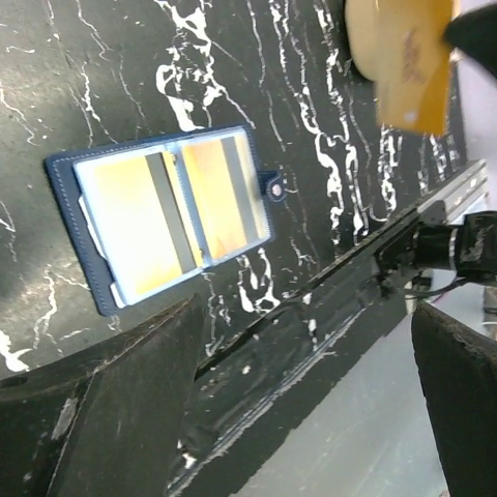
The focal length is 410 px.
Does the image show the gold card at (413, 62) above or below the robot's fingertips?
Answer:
Above.
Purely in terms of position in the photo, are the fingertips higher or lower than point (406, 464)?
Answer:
Higher.
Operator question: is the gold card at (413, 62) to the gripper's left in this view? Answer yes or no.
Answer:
No.
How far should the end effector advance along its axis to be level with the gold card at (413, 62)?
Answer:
Around 175 mm.
